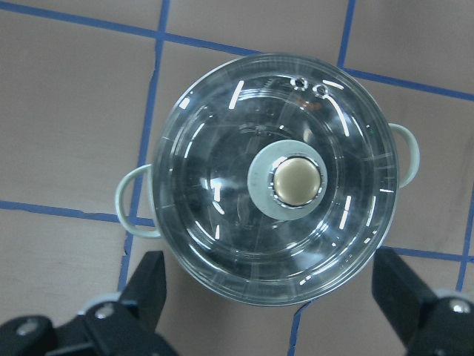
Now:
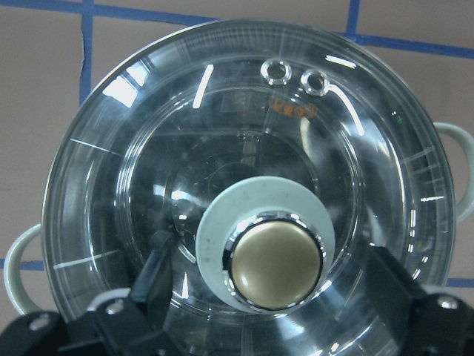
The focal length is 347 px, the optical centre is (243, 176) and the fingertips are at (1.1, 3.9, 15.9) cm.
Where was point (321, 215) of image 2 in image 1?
[320, 161]
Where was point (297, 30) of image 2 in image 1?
[310, 61]
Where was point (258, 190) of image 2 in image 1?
[286, 146]
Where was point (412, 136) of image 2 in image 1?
[374, 125]
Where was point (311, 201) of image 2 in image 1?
[316, 152]
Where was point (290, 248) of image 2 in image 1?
[306, 171]
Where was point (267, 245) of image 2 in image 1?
[294, 169]
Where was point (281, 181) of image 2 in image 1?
[299, 142]
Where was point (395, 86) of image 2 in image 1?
[366, 97]
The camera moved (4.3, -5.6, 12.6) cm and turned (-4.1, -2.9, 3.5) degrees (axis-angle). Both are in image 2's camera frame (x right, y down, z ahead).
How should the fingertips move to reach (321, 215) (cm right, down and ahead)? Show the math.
In image 1: (320, 161)
Lens distortion: small
Corrected for the turn = (320, 161) rotated by (4.1, 2.9, -3.5) degrees = (337, 130)
Parallax in y = 130 - 215 = -85 px
Pixels from centre = 130 - 176 = -46 px
Depth = (focal length * move down - pixels from centre * move ahead) / parallax = (347 * (-5.6) - (-46) * 12.6) / (-85) = (-1943.2 - (-579.6)) / (-85) = -1363.6 / (-85) = 16.0 cm
Right of the camera = (x - centre x) * depth / focal length = (321 - 243) * 16.0 / 347 = 3.6 cm
Down from the camera = (y - centre y) * depth / focal length = (215 - 176) * 16.0 / 347 = 1.8 cm
From the fingertips = (right, down, depth) - fingertips = (3.6, 1.8, 16.0) - (1.1, 3.9, 15.9) = (2.5, -2.1, 0.1) cm
Would the fingertips close on that exact spot? no
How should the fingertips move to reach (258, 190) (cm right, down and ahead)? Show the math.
In image 1: (286, 146)
Lens distortion: small
Corrected for the turn = (286, 146) rotated by (4.1, 2.9, -3.5) degrees = (302, 117)
Parallax in y = 117 - 190 = -73 px
Pixels from centre = 117 - 176 = -59 px
Depth = (focal length * move down - pixels from centre * move ahead) / parallax = (347 * (-5.6) - (-59) * 12.6) / (-73) = (-1943.2 - (-743.4)) / (-73) = -1199.8 / (-73) = 16.4 cm
Right of the camera = (x - centre x) * depth / focal length = (258 - 243) * 16.4 / 347 = 0.7 cm
Down from the camera = (y - centre y) * depth / focal length = (190 - 176) * 16.4 / 347 = 0.7 cm
From the fingertips = (right, down, depth) - fingertips = (0.7, 0.7, 16.4) - (1.1, 3.9, 15.9) = (-0.4, -3.2, 0.5) cm
Would the fingertips close on that exact spot? no
